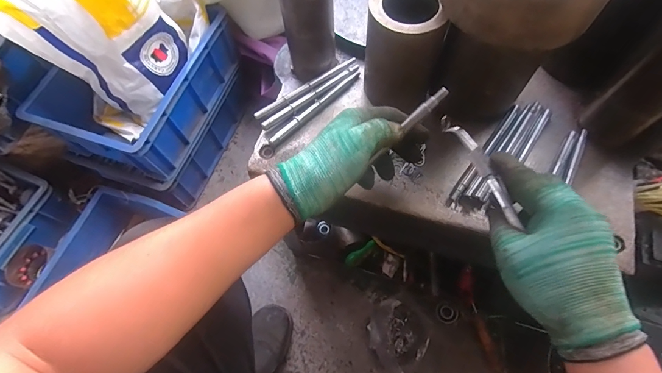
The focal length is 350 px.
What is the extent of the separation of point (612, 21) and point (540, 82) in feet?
0.322

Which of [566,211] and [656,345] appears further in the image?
[656,345]

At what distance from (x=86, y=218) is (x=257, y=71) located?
522 millimetres

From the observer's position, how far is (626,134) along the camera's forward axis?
0.424 meters

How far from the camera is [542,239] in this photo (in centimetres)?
26.7

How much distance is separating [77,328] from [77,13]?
1.835 feet

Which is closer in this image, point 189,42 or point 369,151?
point 369,151

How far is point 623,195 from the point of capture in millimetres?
416

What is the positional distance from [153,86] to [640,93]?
811 mm

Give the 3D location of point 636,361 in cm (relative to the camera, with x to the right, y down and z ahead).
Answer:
(20.1, 11.5, 23.4)

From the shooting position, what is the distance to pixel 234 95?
0.905 metres

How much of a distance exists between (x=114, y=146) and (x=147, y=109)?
0.154 m

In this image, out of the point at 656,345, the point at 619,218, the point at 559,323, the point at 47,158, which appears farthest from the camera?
the point at 47,158

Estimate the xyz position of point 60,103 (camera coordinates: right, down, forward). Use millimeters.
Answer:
(-591, -180, 764)

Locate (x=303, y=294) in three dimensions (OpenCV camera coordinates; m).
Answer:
(-0.063, 0.246, 0.810)

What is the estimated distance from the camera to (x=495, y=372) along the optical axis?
2.363 ft

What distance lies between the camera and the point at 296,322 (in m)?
0.782

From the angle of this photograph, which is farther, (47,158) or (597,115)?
(47,158)

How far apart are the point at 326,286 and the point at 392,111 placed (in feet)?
1.835

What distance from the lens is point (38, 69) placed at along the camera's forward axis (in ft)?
2.349

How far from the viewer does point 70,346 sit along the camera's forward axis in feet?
0.874

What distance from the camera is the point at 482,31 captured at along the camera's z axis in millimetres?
319

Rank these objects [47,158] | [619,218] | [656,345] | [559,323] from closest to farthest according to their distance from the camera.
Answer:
[559,323] < [619,218] < [656,345] < [47,158]
